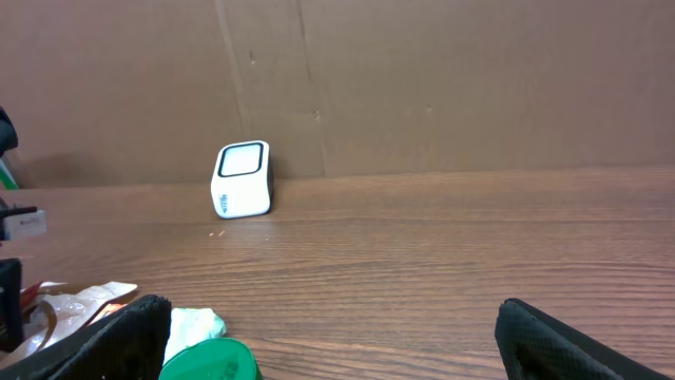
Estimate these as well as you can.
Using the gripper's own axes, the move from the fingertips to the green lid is 7.2 cm left, 11.1 cm down and 7.4 cm forward.
